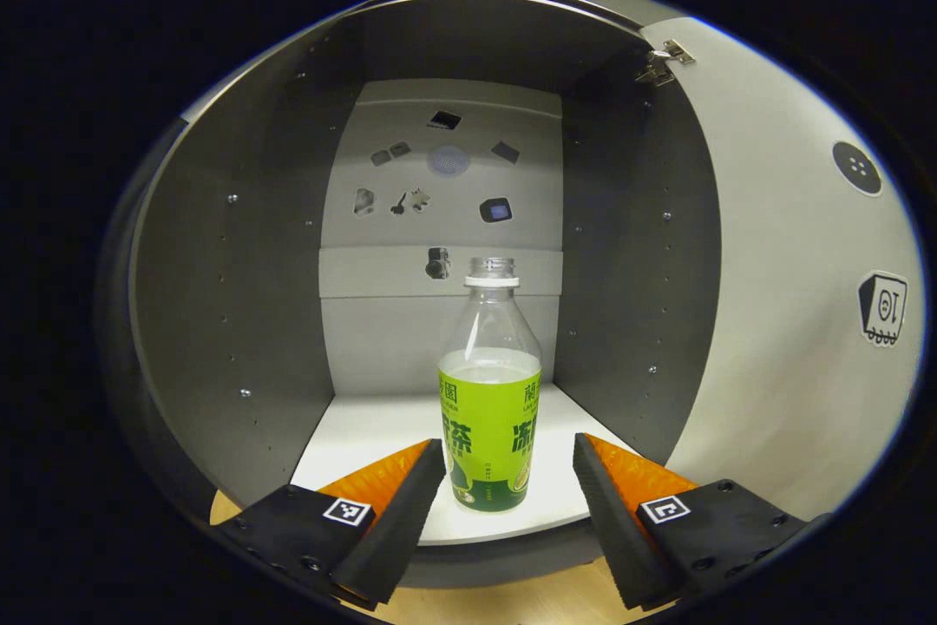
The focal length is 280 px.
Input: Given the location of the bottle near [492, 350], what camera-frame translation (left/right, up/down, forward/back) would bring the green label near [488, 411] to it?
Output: Right: 0.2 cm, up: 3.6 cm and forward: 1.4 cm.
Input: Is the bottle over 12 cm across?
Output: No.
